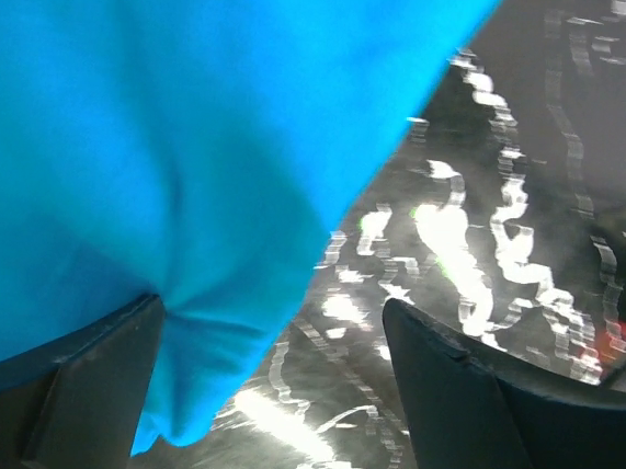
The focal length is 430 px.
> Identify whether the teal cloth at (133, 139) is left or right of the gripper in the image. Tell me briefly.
My answer: left.
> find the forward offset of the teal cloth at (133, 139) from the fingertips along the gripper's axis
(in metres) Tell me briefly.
About 0.028 m.
